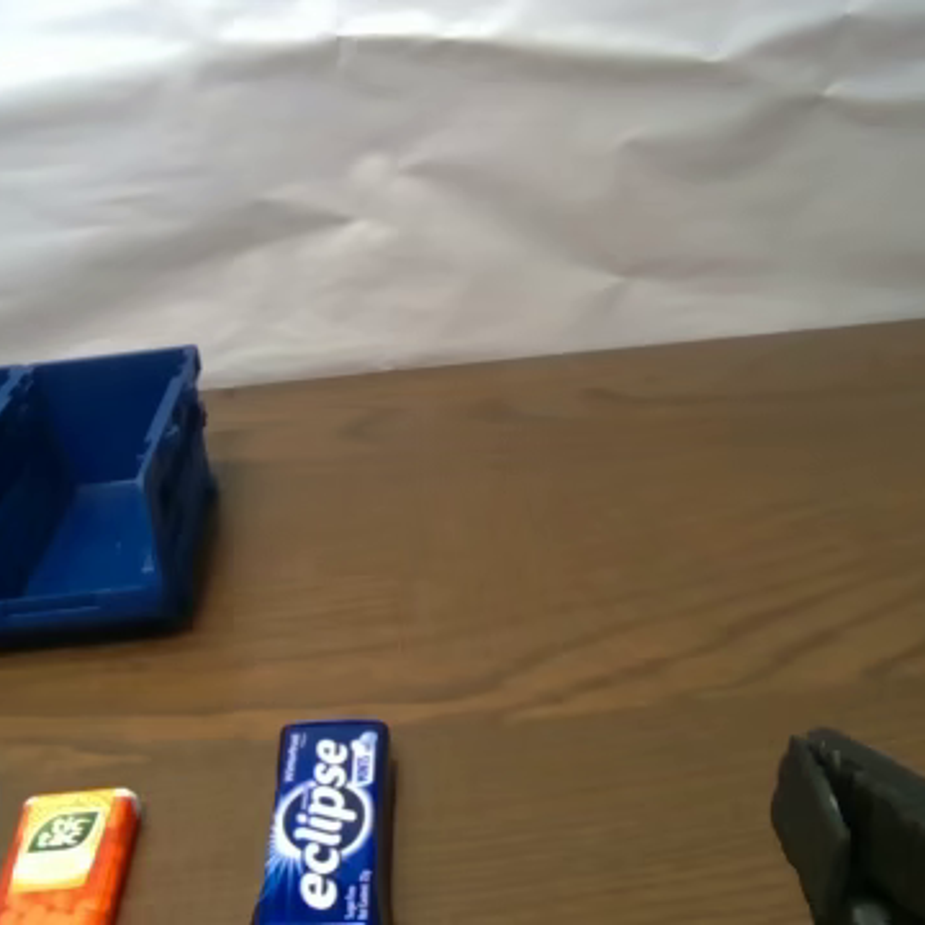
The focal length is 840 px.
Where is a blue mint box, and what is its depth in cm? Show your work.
Position in the image: (332, 805)
Edge pixels: (271, 820), (389, 825)
Apparent size = sqrt((389 - 271)**2 + (825 - 820)**2) = 118 px
Actual size ~ 3.7 cm
Distance from the camera = focal length * actual size / apparent size = 840 * 3.7 / 118 = 26.3 cm
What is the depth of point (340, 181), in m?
0.552
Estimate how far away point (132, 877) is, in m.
0.278
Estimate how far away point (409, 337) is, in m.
0.612
